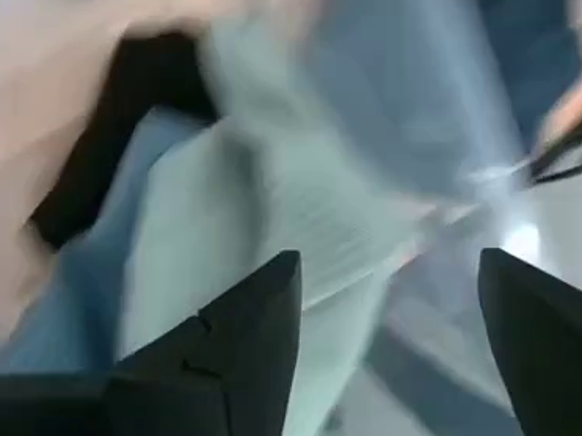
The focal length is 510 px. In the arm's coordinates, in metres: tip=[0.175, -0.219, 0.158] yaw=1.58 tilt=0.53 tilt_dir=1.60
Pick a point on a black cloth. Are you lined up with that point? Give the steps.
Black cloth: at (152, 77)
Where the gripper would land: (190, 120)
Error right in the picture ≈ -0.014 m
Error up in the picture ≈ 0.020 m
Picture right, in the arm's axes = (cos(yaw), sin(yaw)) = (cos(1.58), sin(1.58)) = (-0.009, 1.000)
Picture up, in the arm's axes = (-sin(yaw), cos(yaw)) = (-1.000, -0.009)
Move = error right × picture right + error up × picture up = -0.014 × (-0.009, 1.000) + 0.020 × (-1.000, -0.009) = (-0.020, -0.014) m
Target = tip + move = (0.175, -0.219) + (-0.020, -0.014) = (0.155, -0.233) m
Distance to move = √((-0.020)² + (-0.014)²) = 0.024 m
Lined up (within 0.02 m)? 0.024 ≥ 0.02, so no
